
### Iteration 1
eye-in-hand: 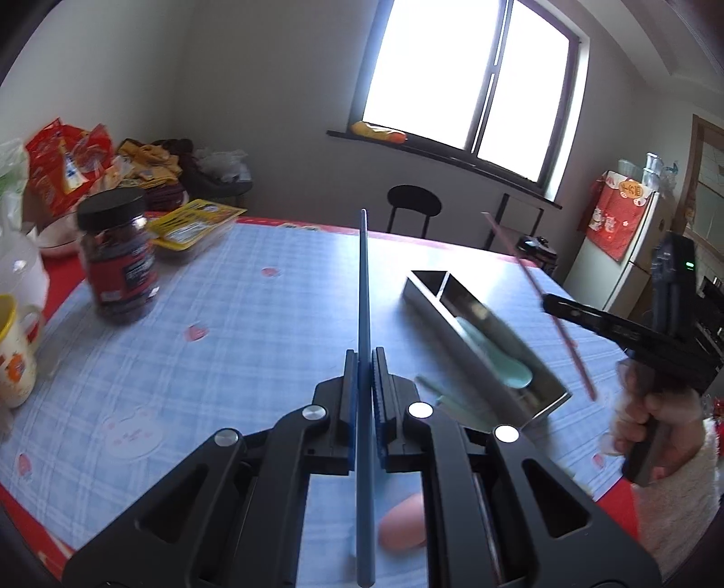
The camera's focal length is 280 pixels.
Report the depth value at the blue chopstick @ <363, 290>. about 6.3 inches
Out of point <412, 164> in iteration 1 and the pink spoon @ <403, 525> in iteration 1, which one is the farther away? point <412, 164> in iteration 1

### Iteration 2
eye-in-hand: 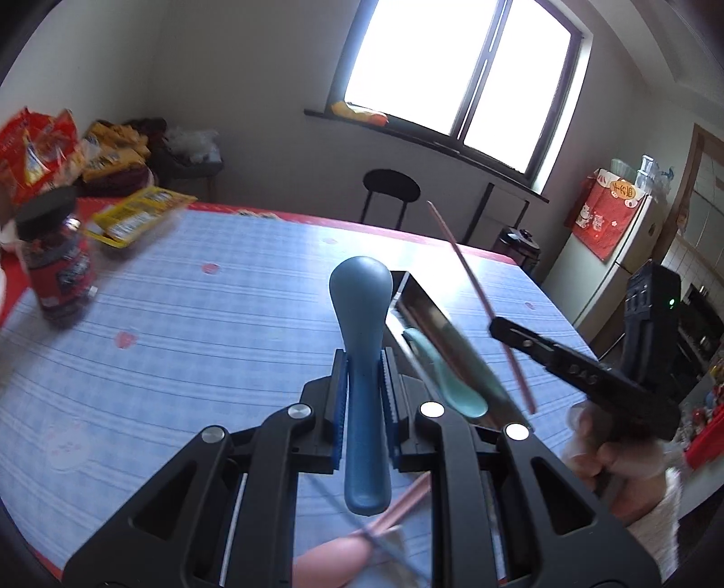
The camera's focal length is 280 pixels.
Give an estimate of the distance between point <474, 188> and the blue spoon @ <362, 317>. about 59.4 inches

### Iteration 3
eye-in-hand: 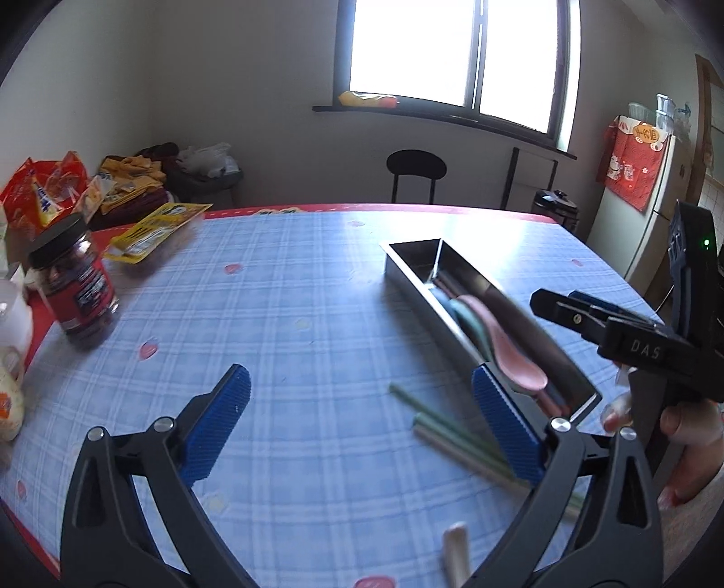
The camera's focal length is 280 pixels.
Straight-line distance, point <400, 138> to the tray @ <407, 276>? about 42.3 inches

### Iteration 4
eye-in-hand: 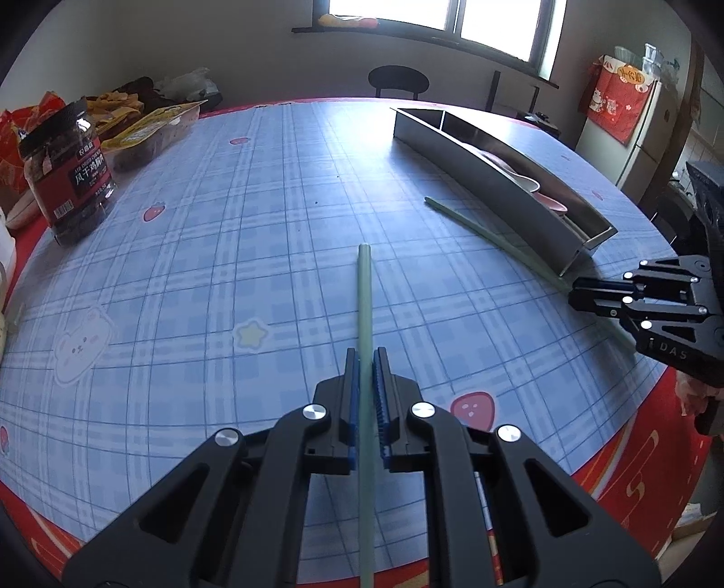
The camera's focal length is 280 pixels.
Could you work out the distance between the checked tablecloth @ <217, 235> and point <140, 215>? about 4.3 inches
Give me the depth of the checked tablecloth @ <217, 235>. about 7.2 inches
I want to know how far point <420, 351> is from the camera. about 5.5 inches
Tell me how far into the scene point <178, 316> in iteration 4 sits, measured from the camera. about 5.4 inches
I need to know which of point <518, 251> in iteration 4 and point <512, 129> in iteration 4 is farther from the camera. point <512, 129> in iteration 4
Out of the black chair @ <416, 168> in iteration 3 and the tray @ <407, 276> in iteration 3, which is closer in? the tray
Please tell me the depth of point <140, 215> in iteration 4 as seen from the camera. about 7.7 inches
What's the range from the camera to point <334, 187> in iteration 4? about 9.1 inches
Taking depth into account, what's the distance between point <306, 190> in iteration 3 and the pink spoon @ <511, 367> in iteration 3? about 45.9 inches
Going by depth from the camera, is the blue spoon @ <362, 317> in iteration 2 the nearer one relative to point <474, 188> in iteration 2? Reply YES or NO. YES
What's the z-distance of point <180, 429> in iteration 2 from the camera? about 6.9 inches
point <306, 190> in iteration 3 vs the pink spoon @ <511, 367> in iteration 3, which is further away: point <306, 190> in iteration 3
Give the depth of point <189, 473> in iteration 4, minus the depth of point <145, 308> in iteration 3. -9.0 inches
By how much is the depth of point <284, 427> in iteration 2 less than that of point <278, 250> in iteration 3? 12.7 inches
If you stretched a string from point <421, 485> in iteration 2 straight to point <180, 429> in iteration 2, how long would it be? about 8.1 inches
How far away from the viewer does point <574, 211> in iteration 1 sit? about 60.5 inches
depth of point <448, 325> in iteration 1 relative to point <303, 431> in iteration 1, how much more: about 10.3 inches
